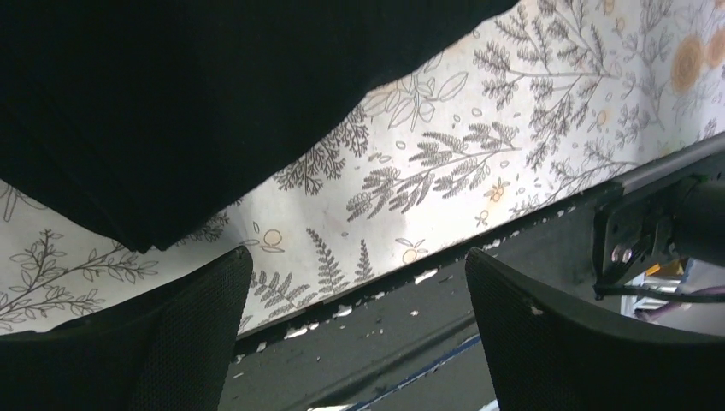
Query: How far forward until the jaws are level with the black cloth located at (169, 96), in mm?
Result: 14 millimetres
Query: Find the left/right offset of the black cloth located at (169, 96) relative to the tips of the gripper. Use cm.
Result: 6 centimetres left
